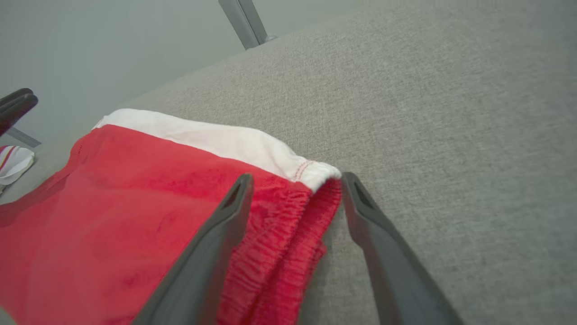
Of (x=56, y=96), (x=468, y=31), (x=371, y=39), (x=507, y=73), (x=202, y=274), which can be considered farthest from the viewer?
(x=56, y=96)

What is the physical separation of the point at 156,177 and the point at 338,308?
0.135 meters

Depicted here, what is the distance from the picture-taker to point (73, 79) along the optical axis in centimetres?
60.9

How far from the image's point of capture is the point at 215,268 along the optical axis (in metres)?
0.066

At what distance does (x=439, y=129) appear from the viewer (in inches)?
4.52

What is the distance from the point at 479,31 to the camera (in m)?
0.148

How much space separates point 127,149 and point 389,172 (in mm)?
199

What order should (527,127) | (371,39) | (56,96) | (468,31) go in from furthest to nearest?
(56,96), (371,39), (468,31), (527,127)

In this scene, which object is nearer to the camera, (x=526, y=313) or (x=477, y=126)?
(x=526, y=313)

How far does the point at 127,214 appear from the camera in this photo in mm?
132

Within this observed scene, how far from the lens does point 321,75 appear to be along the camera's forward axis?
177 mm

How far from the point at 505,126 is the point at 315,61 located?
5.49 inches

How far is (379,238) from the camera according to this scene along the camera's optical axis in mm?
70

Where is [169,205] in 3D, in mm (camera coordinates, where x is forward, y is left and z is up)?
(131, 72, -26)

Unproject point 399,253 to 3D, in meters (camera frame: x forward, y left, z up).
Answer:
(0.065, -0.032, -0.027)

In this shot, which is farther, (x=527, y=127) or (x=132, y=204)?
(x=132, y=204)

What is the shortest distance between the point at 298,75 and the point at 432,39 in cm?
10.3

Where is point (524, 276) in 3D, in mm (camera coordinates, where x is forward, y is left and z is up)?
(73, -82, -40)

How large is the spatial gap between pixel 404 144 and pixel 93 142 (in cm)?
26.7

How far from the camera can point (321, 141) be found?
136mm

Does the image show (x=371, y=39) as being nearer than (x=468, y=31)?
No

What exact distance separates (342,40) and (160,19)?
0.515m

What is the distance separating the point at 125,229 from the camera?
0.414 ft
